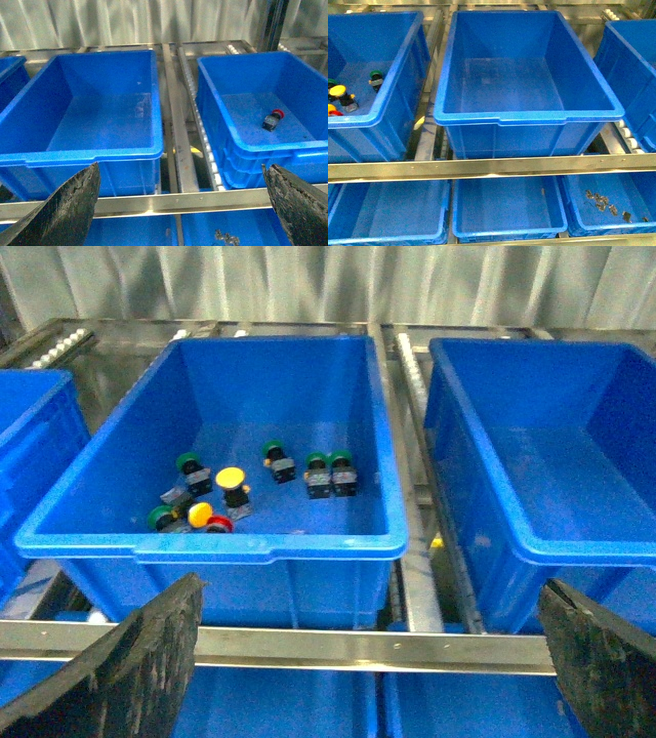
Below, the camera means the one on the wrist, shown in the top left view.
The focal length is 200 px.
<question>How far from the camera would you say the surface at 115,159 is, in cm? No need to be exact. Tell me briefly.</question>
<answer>The surface at 115,159 lies at roughly 37 centimeters from the camera.</answer>
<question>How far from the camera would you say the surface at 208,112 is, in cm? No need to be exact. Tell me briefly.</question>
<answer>The surface at 208,112 lies at roughly 59 centimeters from the camera.</answer>
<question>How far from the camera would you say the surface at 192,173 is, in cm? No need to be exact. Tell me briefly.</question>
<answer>The surface at 192,173 lies at roughly 50 centimeters from the camera.</answer>
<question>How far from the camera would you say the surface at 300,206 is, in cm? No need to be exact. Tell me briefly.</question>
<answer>The surface at 300,206 lies at roughly 8 centimeters from the camera.</answer>
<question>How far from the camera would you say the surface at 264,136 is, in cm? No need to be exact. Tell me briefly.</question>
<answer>The surface at 264,136 lies at roughly 63 centimeters from the camera.</answer>
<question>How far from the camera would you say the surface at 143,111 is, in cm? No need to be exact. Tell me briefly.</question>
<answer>The surface at 143,111 lies at roughly 75 centimeters from the camera.</answer>
